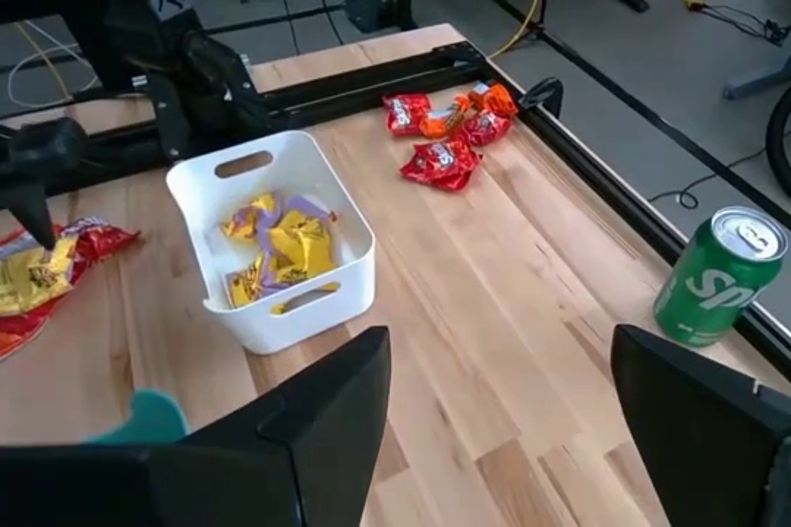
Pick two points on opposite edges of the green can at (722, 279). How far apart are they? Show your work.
Actual size ≈ 6.2 cm
Edges: (687, 247), (749, 303)
Apparent size = √((749 - 687)² + (303 - 247)²) = 84 px
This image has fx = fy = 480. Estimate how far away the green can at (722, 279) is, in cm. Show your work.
Depth = focal length × actual size / apparent size = 480 × 6.2 / 84 = 35.4 cm
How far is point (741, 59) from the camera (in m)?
2.534
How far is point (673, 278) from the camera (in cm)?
40.4
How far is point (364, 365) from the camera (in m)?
0.084
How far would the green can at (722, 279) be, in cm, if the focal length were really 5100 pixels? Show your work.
Depth = focal length × actual size / apparent size = 5100 × 6.2 / 84 = 376.4 cm
